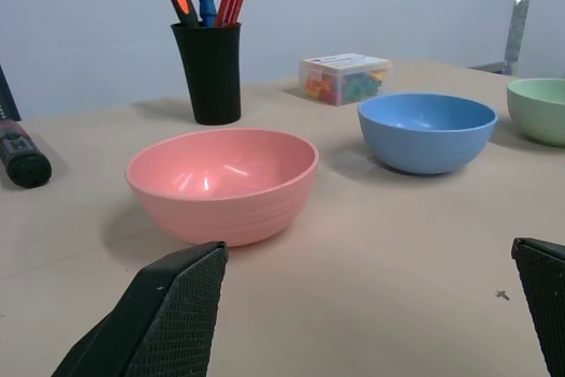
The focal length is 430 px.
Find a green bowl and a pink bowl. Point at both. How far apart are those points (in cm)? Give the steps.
Green bowl: at (550, 107), depth ~ 45.3 cm
Pink bowl: at (235, 186), depth ~ 36.5 cm
Difference in the image plane ~ 33.1 cm
Depth difference = 45.3 - 36.5 = 8.8 cm
Straight-line distance = sqrt(difference in the image plane**2 + depth difference**2) = sqrt(33.1**2 + 8.8**2) = 34.2 cm
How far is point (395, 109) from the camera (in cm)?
49.1
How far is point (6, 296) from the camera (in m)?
0.266
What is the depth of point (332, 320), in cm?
23.9
